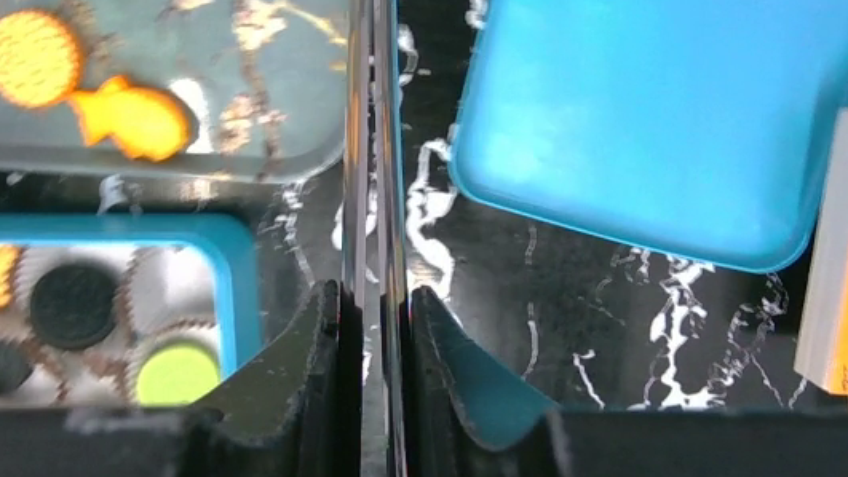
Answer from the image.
Prompt: Is the 1 in opening of the gripper too small for the black cookie at (72, 297)?
A: No B: Yes
Response: B

Prompt: For the blue lid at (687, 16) to end up at the orange cookie at (31, 50), does it shift right or left?
A: right B: left
Response: B

Prompt: Where is the blue lid vertically in the frame compared to the black cookie at (72, 297), up or down?
A: up B: down
Response: A

Prompt: The location of the black cookie at (72, 297): how do I move the orange cookie at (31, 50) there, using the camera's left/right, up/down and forward/back?
A: right 0.5 in, down 5.0 in, forward 0.6 in B: right 0.5 in, up 5.0 in, forward 0.6 in
Response: A

